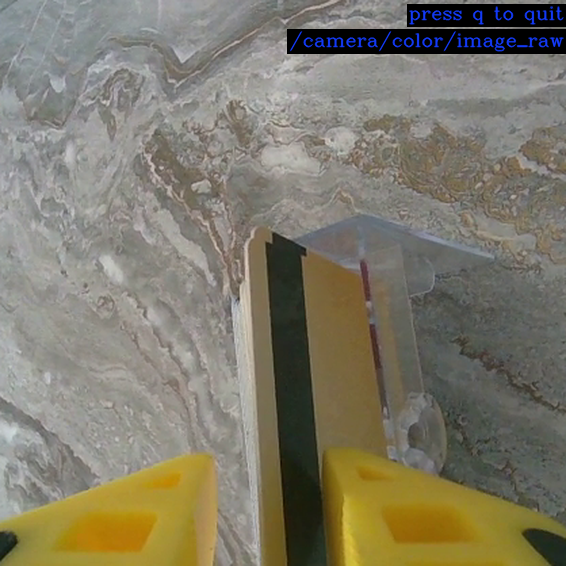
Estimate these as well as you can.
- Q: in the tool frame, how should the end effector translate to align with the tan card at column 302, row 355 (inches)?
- Right by 0.2 inches, then up by 0.6 inches.
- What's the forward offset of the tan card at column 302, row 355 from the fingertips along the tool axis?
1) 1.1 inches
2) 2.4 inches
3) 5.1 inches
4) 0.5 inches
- 4) 0.5 inches
